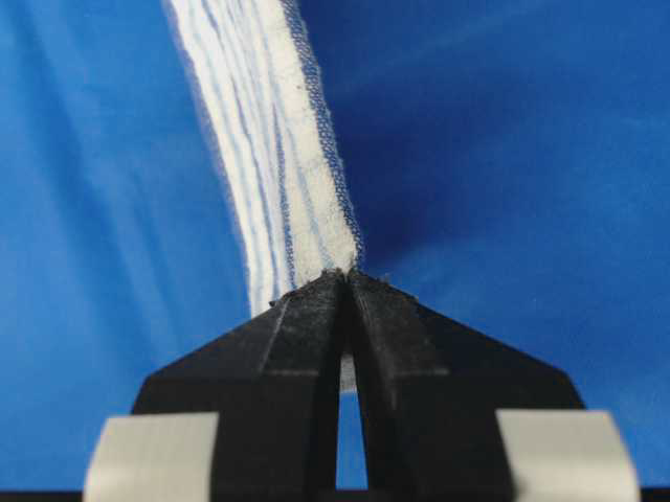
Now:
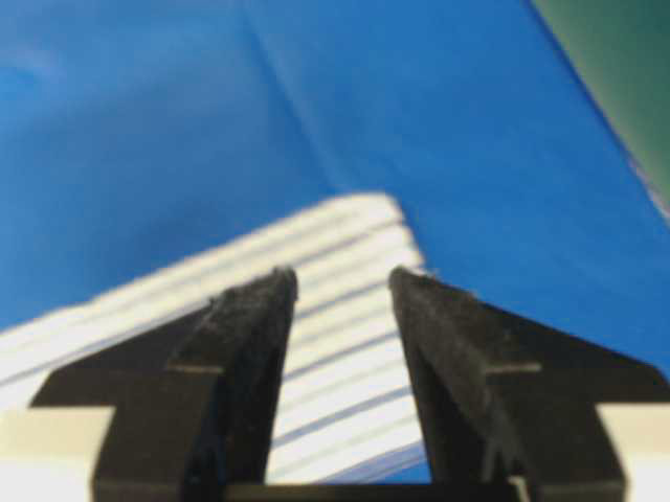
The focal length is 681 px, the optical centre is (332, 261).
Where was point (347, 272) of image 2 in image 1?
out of view
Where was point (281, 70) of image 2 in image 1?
out of view
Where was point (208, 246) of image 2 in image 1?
out of view
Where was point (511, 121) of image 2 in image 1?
out of view
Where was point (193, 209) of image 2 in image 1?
out of view
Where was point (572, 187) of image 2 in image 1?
out of view
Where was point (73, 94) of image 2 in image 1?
out of view
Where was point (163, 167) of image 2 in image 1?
out of view
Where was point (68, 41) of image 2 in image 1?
out of view
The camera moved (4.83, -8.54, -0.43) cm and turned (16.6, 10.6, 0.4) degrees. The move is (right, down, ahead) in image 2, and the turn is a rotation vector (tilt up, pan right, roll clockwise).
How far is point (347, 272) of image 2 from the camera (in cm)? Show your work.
Same point in image 1: out of view, so can't triangulate
Depth by eye ≈ 35.4 cm
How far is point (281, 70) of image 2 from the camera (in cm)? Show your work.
Same point in image 1: out of view, so can't triangulate
Depth by eye ≈ 39.2 cm
